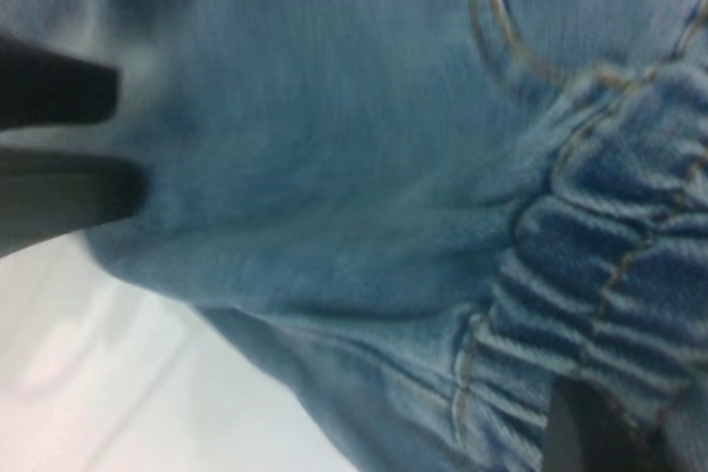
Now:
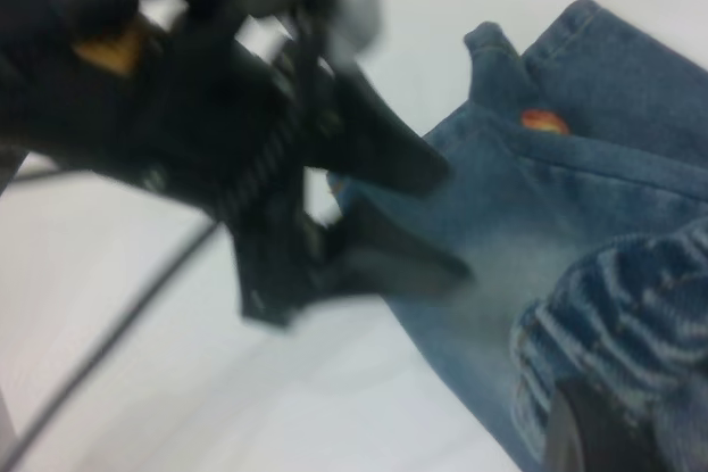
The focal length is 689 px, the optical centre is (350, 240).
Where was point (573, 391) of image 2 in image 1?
on the gripper
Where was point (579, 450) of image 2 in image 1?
on the gripper
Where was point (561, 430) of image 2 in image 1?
on the gripper
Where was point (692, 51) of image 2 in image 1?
out of view
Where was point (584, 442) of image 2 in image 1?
on the gripper
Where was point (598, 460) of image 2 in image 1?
on the gripper
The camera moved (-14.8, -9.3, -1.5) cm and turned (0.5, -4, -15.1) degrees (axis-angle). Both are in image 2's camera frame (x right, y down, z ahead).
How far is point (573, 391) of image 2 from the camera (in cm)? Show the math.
Same point in image 1: it moves with the camera, so can't triangulate
Depth ≈ 11.8 cm
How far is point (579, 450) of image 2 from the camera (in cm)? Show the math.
Same point in image 1: it moves with the camera, so can't triangulate
Depth ≈ 9.9 cm
